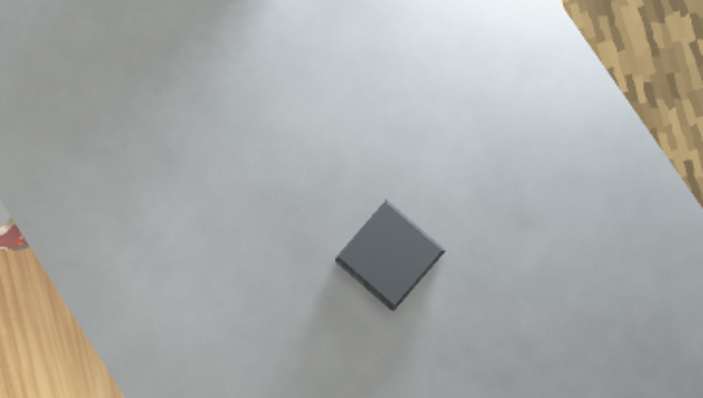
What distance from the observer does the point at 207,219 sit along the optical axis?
0.875 metres

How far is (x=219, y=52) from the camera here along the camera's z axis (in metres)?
0.882

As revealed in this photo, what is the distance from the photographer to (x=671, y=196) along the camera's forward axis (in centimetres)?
87.8

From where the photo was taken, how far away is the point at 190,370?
869mm

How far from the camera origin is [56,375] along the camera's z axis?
1349 mm

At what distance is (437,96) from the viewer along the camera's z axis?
881 mm

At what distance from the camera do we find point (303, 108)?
880 millimetres

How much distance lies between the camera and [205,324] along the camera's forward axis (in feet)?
2.856
